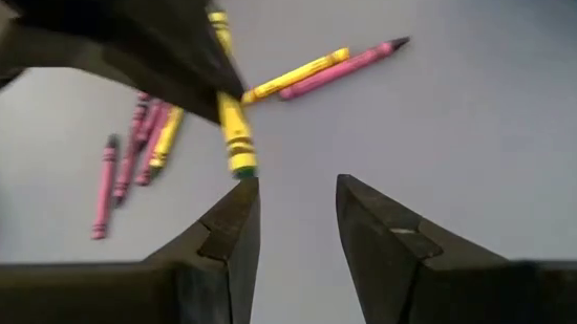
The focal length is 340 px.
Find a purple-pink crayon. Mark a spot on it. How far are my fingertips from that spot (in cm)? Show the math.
Where the fingertips would meet: at (296, 196), depth ≈ 10.9 cm
Purple-pink crayon: at (383, 50), depth ≈ 21.9 cm
Forward = object depth - fingertip depth = 21.9 - 10.9 = 11.0 cm
Right of the fingertips ≈ 6.7 cm
Down from the fingertips ≈ -7.5 cm
Total distance = sqrt(forward^2 + right^2 + down^2) = sqrt(11.0^2 + 6.7^2 + (-7.5)^2) = 14.9 cm
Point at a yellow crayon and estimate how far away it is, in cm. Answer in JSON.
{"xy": [276, 85], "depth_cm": 24.4}
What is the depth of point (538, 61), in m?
0.191
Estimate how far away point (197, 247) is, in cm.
6.2
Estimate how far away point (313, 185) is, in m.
0.231
